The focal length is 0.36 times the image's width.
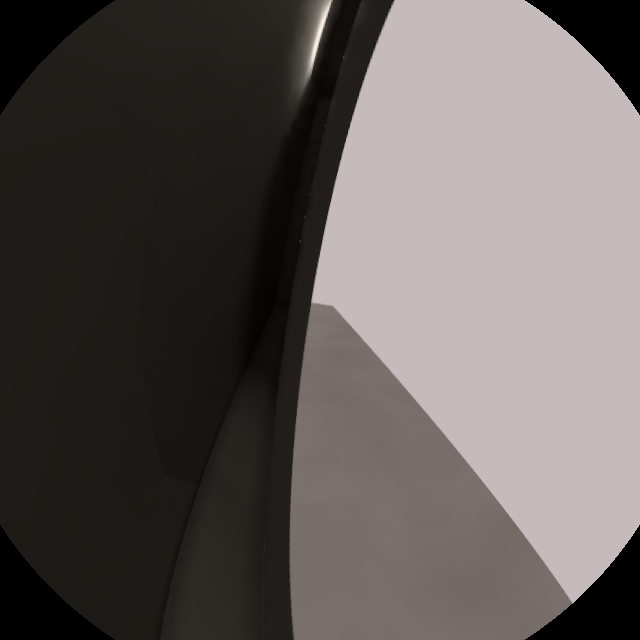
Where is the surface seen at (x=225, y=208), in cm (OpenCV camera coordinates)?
(-17.3, -20.4, 36.0)

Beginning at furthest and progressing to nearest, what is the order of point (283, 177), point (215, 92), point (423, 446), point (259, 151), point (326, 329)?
point (326, 329)
point (283, 177)
point (423, 446)
point (259, 151)
point (215, 92)

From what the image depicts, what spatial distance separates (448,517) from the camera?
0.33 m

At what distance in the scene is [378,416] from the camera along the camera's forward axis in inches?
30.13

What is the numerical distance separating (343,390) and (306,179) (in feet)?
7.38

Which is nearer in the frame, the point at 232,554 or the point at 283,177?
the point at 232,554

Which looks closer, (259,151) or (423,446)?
(259,151)

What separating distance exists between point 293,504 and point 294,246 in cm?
232.6

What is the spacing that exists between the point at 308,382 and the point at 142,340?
80.5 centimetres

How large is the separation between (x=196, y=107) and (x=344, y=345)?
1471 millimetres

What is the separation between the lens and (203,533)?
24.7cm

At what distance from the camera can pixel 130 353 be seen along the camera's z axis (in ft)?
0.54

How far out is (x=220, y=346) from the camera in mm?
503

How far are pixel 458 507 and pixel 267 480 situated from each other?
0.48 m

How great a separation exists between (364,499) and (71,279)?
0.60 meters

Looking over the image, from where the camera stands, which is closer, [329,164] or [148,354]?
[329,164]

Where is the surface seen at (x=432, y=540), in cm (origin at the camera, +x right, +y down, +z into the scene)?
(23.7, 46.5, 27.8)

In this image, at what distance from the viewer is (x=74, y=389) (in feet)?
0.29

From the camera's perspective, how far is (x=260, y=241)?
2.654ft

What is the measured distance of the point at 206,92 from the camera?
5.78 inches

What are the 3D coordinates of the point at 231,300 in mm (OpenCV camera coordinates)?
(-224, -49, 549)

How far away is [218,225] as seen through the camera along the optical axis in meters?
0.35

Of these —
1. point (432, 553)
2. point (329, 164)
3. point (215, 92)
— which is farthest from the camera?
point (432, 553)
